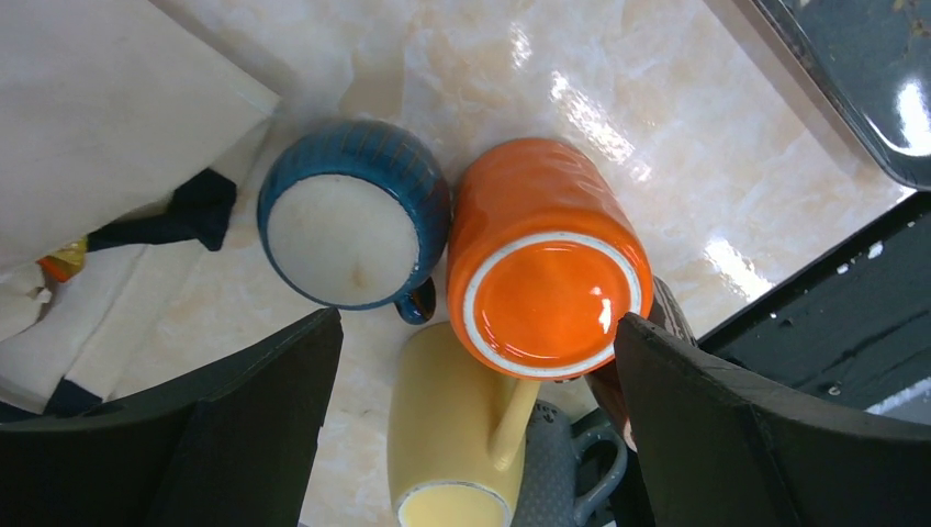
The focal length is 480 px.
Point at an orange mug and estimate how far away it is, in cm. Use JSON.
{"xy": [551, 275], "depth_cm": 18.0}
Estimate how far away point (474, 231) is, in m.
0.18
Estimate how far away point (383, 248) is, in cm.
19.9
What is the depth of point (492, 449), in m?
0.22
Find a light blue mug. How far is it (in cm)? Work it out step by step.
Location: (354, 197)
Edge pixels: (259, 197), (448, 232)
Span in the image = sqrt((448 - 259)^2 + (232 - 197)^2) = 192 px
Physical span: about 8.0 cm
Distance = focal length * physical span / span in the image = 480 * 8.0 / 192 = 20.0 cm
